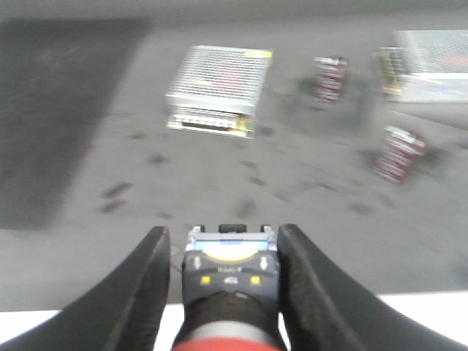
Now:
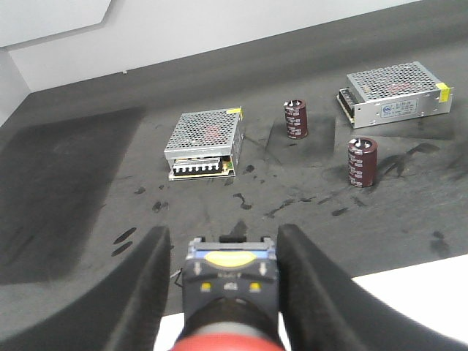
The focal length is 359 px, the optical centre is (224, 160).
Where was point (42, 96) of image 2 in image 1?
out of view
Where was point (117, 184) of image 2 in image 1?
[112, 121]
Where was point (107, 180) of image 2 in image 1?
[101, 113]
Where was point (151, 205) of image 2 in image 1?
[149, 158]
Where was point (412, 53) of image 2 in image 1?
out of view
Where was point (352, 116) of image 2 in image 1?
[398, 87]
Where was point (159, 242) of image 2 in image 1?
on the gripper
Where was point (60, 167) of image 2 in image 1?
[47, 83]
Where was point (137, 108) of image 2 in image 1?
[142, 20]
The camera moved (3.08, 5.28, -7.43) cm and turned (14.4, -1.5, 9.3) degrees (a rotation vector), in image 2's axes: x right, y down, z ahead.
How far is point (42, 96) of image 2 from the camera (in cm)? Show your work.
In image 1: out of view, so can't triangulate
Depth by eye ≈ 92.8 cm
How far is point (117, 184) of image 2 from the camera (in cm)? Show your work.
In image 1: (112, 121)
Lens distortion: small
With the camera's turn undone = (112, 121) rotated by (-14.4, 1.5, -9.3) degrees = (124, 229)
Parallax in y = 229 - 184 = 45 px
Pixels from centre = 229 - 160 = 69 px
Depth = (focal length · move down - pixels from centre · move ahead) / parallax = (359 · 5.28 - 69 · (-7.43)) / 45 = (1895.52 - (-512.67)) / 45 = 2408.19 / 45 = 53.5 cm
